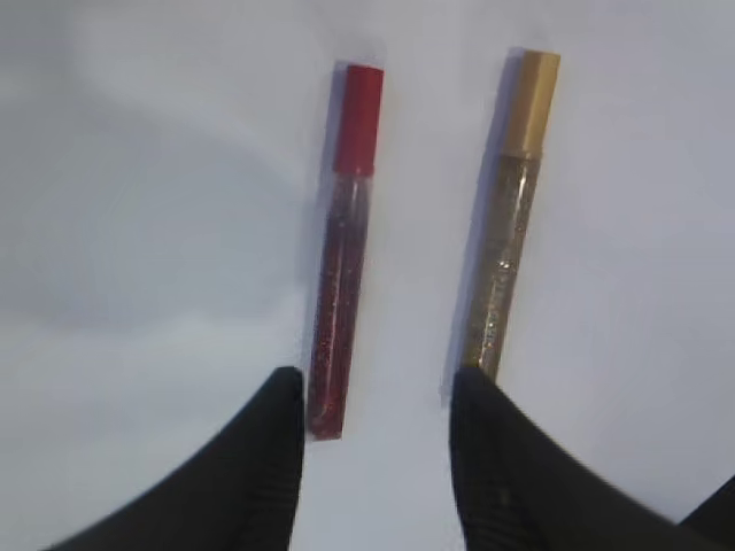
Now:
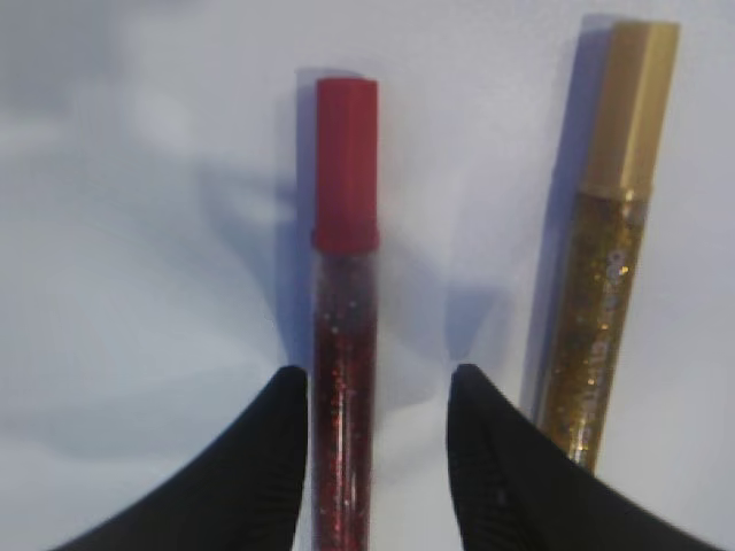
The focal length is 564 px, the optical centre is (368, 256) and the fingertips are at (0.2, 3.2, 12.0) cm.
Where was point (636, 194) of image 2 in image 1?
[532, 155]
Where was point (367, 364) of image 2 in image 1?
[359, 253]
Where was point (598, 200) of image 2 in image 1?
[509, 157]
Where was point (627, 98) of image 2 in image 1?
[529, 96]
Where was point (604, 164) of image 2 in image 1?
[514, 137]
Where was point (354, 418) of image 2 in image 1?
[346, 290]
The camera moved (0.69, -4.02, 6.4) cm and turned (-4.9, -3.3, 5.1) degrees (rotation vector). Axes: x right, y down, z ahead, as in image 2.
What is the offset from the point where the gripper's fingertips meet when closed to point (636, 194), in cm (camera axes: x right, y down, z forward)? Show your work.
Same point in image 1: (532, 155)
Lens distortion: small
With the camera's turn undone = (532, 155) rotated by (4.9, 3.3, -5.1) degrees = (559, 86)
Disparity in y = 86 - 194 = -108 px
Pixels from centre = 86 - 256 = -170 px
Depth = (focal length * move down - pixels from centre * move ahead) / disparity = (564 * (-4.02) - (-170) * 6.4) / (-108) = (-2267.28 - (-1088)) / (-108) = -1179.28 / (-108) = 10.9 cm
Right of the camera = (x - centre x) * depth / focal length = (636 - 368) * 10.9 / 564 = 5.2 cm
Down from the camera = (y - centre y) * depth / focal length = (194 - 256) * 10.9 / 564 = -1.2 cm
Offset = (right, down, depth) - fingertips = (5.2, -1.2, 10.9) - (0.2, 3.2, 12.0) = (5.0, -4.4, -1.1) cm
Is that point where the fingertips would close? no
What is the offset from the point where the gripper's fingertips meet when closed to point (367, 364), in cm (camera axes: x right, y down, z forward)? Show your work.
Same point in image 1: (359, 253)
Lens distortion: small
With the camera's turn undone = (359, 253) rotated by (4.9, 3.3, -5.1) degrees = (389, 204)
Disparity in y = 204 - 364 = -160 px
Pixels from centre = 204 - 256 = -52 px
Depth = (focal length * move down - pixels from centre * move ahead) / disparity = (564 * (-4.02) - (-52) * 6.4) / (-160) = (-2267.28 - (-332.8)) / (-160) = -1934.48 / (-160) = 12.1 cm
Right of the camera = (x - centre x) * depth / focal length = (367 - 368) * 12.1 / 564 = 0.0 cm
Down from the camera = (y - centre y) * depth / focal length = (364 - 256) * 12.1 / 564 = 2.3 cm
Offset = (right, down, depth) - fingertips = (0.0, 2.3, 12.1) - (0.2, 3.2, 12.0) = (-0.2, -0.9, 0.1) cm
Is that point where the fingertips would close? yes
